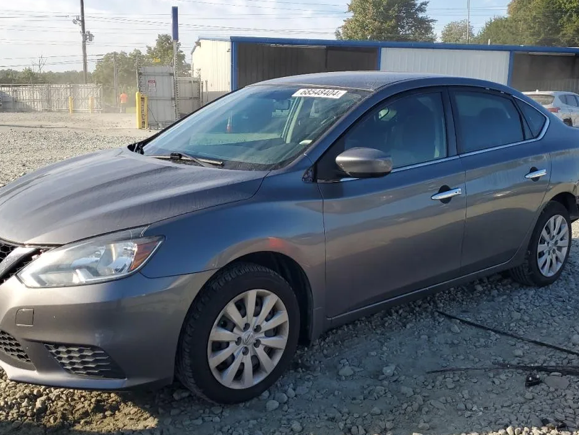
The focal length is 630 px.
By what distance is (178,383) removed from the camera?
349cm

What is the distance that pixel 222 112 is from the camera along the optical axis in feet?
14.9

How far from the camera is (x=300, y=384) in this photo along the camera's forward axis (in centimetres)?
358

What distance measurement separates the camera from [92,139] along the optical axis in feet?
64.3

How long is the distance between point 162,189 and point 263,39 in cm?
2408

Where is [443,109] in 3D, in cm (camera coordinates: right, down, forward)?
(107, -75, 438)

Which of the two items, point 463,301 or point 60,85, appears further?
point 60,85

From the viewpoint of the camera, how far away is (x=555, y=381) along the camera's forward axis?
3.65 metres

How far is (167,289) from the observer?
2915 mm

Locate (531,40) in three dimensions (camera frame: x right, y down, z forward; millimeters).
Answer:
(26069, -19073, 67806)

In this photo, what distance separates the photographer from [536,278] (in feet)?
16.8

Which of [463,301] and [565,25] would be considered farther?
[565,25]

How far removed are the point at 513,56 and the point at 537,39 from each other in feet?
145

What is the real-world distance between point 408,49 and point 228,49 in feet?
24.9

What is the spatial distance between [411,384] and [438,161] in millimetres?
1498

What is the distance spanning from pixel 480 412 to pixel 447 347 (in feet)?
2.70

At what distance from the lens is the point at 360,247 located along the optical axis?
367cm

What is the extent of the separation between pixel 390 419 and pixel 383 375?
486mm

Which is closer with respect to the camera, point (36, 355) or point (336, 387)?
point (36, 355)

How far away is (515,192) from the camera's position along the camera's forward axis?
15.3ft

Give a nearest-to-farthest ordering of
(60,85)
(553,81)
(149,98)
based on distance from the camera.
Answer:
(149,98) → (553,81) → (60,85)

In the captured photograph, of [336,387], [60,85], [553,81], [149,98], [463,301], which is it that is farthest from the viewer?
[60,85]

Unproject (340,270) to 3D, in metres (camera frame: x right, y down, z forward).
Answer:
(0.29, 0.31, 3.60)
